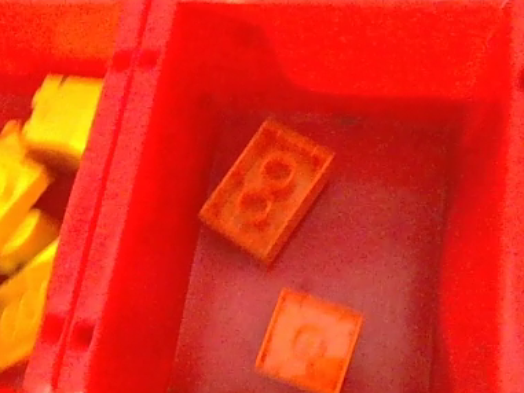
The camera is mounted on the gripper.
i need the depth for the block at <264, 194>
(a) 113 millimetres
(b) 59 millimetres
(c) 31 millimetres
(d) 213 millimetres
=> (d) 213 millimetres
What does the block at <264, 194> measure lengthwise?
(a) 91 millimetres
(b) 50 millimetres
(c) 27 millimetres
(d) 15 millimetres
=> (b) 50 millimetres
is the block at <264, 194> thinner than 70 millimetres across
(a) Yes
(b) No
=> (a) Yes
